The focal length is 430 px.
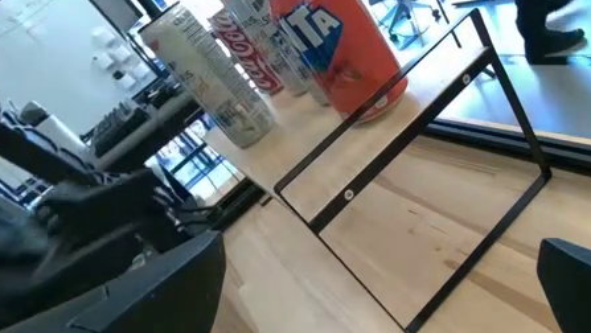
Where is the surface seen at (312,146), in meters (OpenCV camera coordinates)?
(0.017, -0.018, 0.383)

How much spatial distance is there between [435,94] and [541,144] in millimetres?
152

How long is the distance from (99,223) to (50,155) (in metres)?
0.246

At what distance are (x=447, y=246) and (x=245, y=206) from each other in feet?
1.341

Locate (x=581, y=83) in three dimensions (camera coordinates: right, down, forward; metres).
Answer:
(1.317, -0.385, 1.829)

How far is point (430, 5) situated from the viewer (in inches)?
130.06

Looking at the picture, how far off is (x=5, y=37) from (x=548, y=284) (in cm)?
327.9

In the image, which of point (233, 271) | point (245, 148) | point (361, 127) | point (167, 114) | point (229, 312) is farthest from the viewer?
point (167, 114)

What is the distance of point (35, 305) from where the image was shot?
0.235 meters

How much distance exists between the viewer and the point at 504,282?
0.328 metres

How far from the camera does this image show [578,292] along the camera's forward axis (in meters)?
0.084

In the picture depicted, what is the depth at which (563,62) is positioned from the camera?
203.5 centimetres

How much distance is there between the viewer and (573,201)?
343 mm

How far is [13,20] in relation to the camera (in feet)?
9.036

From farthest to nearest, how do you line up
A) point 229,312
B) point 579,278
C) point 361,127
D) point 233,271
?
point 233,271 → point 229,312 → point 361,127 → point 579,278

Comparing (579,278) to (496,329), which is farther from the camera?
(496,329)

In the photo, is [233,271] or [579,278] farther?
[233,271]

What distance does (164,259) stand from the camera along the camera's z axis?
90mm

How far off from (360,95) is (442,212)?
0.184 meters

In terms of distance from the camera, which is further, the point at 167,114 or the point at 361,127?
the point at 167,114

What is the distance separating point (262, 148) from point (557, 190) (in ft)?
0.953

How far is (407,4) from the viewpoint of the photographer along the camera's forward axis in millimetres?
3267

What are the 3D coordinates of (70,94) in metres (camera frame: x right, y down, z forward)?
(-1.414, -0.455, 2.930)
